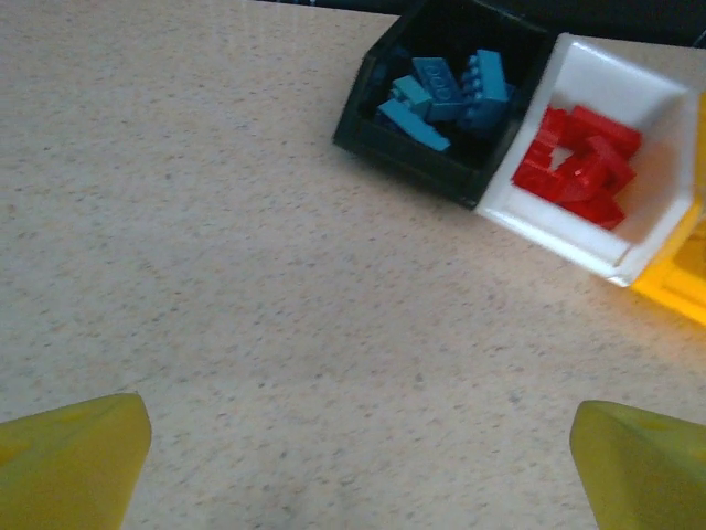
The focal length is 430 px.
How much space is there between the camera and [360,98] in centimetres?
31.2

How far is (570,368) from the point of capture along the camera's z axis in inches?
11.60

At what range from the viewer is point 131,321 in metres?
0.27

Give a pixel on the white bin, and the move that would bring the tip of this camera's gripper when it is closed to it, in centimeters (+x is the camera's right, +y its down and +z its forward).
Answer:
(552, 237), offset (13.9, -5.3, 20.8)

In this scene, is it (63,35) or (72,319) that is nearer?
(72,319)

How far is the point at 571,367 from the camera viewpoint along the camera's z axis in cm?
29.5

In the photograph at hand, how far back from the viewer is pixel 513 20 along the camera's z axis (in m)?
0.36

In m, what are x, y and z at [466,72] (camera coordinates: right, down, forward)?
(0.100, -0.170, 0.377)

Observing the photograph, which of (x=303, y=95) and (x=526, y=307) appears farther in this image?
(x=303, y=95)

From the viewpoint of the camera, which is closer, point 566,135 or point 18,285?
point 18,285

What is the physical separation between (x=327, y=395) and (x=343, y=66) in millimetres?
316

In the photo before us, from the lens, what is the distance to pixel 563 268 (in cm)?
33.6

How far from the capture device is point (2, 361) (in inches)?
9.57

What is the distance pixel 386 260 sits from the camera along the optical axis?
31.6 cm

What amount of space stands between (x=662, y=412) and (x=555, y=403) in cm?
7.8

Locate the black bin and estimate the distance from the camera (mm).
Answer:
[408, 166], 325 mm

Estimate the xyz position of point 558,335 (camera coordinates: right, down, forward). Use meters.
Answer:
(0.148, 0.051, 0.306)

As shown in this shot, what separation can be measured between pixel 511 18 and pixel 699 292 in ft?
0.85

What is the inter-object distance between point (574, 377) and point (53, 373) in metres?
0.33
